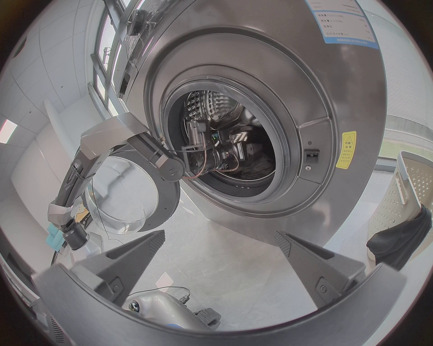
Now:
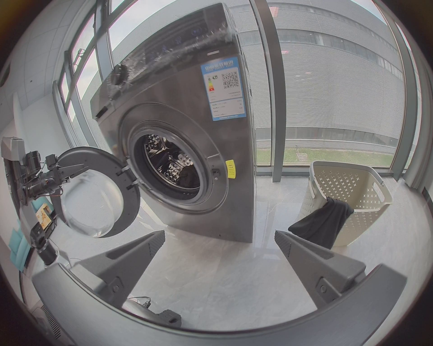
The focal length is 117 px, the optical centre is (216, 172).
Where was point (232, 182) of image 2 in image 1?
[338, 176]
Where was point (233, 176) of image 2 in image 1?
[346, 165]
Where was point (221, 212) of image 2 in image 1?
[295, 219]
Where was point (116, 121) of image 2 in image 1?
[141, 88]
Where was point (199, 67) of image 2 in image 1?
out of view
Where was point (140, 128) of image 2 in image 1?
[174, 88]
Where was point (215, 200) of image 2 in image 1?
[290, 201]
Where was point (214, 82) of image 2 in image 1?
out of view
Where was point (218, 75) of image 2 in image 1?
out of view
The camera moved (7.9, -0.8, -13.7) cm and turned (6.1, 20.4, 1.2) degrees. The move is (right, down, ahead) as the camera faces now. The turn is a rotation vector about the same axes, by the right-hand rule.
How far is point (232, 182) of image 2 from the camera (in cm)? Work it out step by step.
Same point in image 1: (338, 176)
Lens distortion: too large to triangulate
Estimated depth ≈ 30.6 cm
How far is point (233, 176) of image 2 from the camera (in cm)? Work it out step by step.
Same point in image 1: (346, 165)
Lens distortion: too large to triangulate
Estimated depth ≈ 29.5 cm
